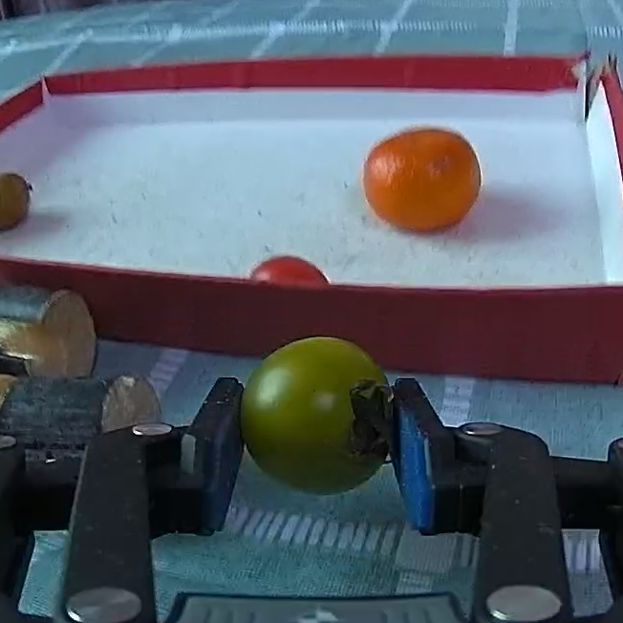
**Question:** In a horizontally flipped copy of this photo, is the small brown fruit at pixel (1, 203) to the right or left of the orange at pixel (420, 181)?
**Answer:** right

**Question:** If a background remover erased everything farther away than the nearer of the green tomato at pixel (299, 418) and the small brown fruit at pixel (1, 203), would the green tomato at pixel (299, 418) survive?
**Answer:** yes

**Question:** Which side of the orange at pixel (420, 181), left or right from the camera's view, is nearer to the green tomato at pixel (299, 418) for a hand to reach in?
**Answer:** left

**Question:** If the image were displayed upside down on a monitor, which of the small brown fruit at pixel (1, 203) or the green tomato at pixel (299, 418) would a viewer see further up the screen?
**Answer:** the green tomato

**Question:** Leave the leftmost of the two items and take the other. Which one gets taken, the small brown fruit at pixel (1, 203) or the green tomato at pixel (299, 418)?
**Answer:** the green tomato

